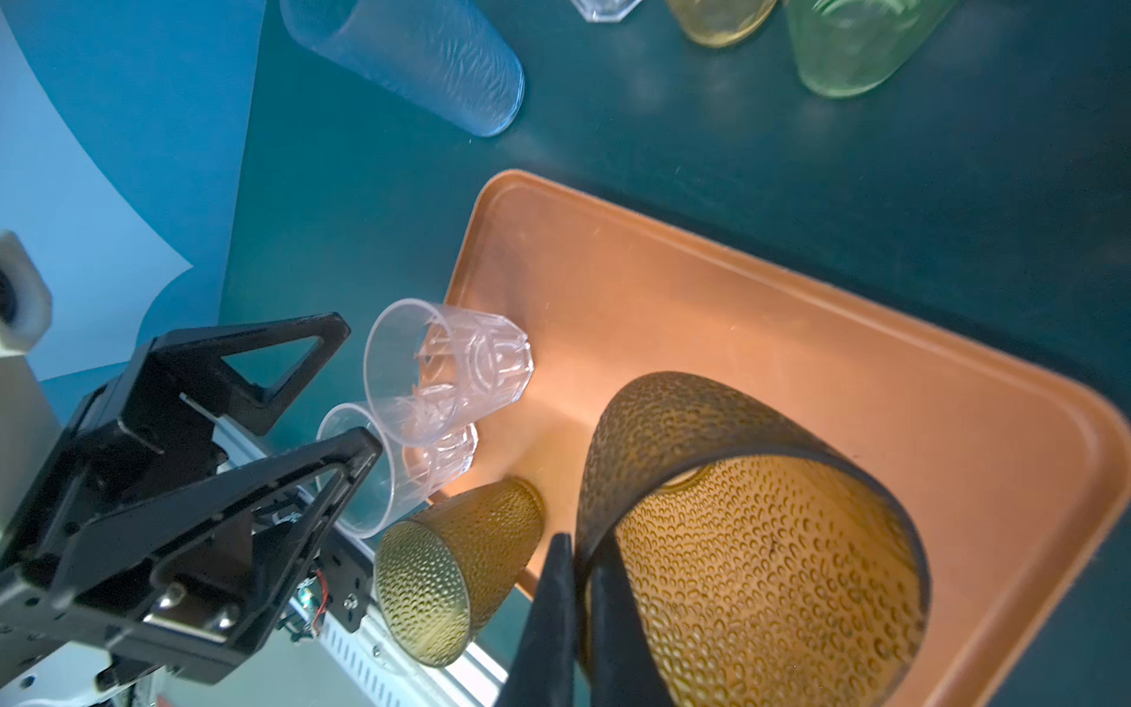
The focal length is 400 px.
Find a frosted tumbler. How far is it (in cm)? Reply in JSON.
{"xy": [469, 379], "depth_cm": 23.7}
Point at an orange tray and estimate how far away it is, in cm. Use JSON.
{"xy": [991, 443], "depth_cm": 19.2}
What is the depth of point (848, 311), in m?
0.217
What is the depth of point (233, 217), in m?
0.524
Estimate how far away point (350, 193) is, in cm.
40.9
